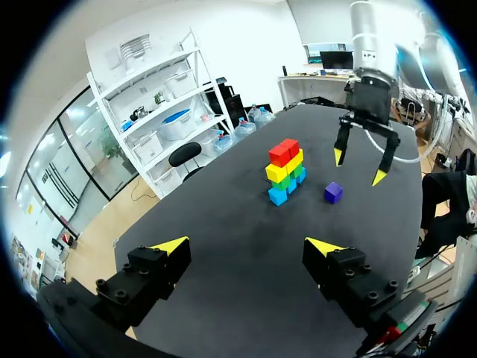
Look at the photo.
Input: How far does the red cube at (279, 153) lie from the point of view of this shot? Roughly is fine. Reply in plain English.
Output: Maybe 29 cm.
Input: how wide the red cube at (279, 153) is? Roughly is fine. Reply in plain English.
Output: It measures about 4 cm.
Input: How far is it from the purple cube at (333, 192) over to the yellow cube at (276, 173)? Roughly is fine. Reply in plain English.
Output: That's roughly 13 cm.
